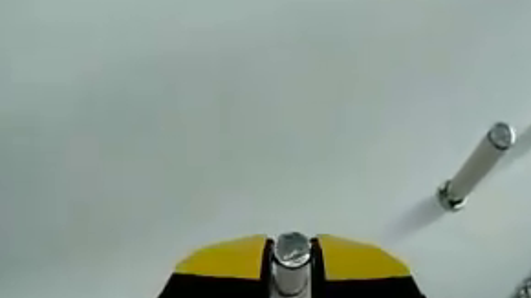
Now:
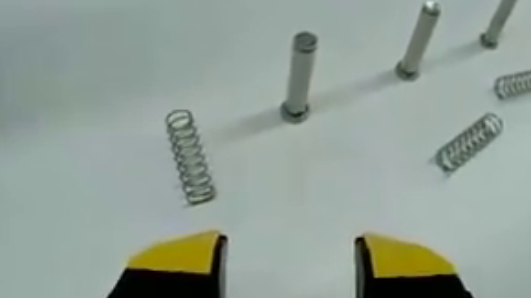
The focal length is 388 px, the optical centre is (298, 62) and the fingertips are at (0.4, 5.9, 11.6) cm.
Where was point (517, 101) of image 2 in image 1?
out of view
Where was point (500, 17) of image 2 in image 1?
out of view
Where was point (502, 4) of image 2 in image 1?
out of view
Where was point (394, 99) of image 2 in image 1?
[440, 236]
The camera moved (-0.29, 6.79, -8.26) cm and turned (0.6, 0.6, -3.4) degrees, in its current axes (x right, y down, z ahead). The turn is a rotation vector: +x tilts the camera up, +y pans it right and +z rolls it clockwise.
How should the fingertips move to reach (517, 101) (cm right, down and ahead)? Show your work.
Match in image 1: out of view, so can't triangulate
Depth by eye ~ 25.2 cm
Right of the camera ~ 16.1 cm
Down from the camera ~ 2.9 cm
From the fingertips = (right, down, depth) - fingertips = (16.1, 2.9, 25.2) - (0.4, 5.9, 11.6) = (15.7, -3.0, 13.6) cm
Between the fingers? no
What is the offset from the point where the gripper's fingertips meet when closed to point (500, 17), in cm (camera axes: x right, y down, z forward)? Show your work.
Match in image 1: out of view, so can't triangulate
Depth by eye ~ 27.2 cm
Right of the camera ~ 15.8 cm
Down from the camera ~ -3.5 cm
From the fingertips = (right, down, depth) - fingertips = (15.8, -3.5, 27.2) - (0.4, 5.9, 11.6) = (15.4, -9.4, 15.6) cm
Between the fingers? no
